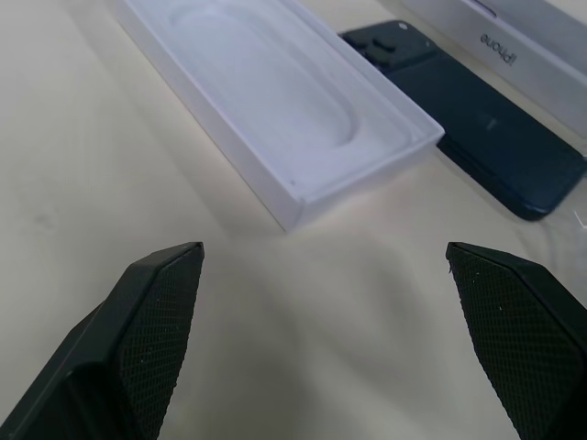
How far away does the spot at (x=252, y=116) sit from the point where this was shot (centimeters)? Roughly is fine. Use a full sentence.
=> In this image, the depth of the spot at (x=252, y=116) is roughly 16 cm.
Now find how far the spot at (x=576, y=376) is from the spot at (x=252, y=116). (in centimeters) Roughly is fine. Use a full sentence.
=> The segment joining the spot at (x=252, y=116) and the spot at (x=576, y=376) has a length of 15 cm.
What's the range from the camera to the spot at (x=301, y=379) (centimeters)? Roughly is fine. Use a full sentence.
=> From the viewpoint of this photo, the spot at (x=301, y=379) is 11 cm away.
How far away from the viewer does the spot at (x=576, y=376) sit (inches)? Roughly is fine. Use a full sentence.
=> The range from the camera to the spot at (x=576, y=376) is 2 in.
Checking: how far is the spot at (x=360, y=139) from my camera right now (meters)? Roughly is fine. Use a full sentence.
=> From the viewpoint of this photo, the spot at (x=360, y=139) is 0.17 m away.
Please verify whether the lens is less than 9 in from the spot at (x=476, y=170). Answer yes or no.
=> yes
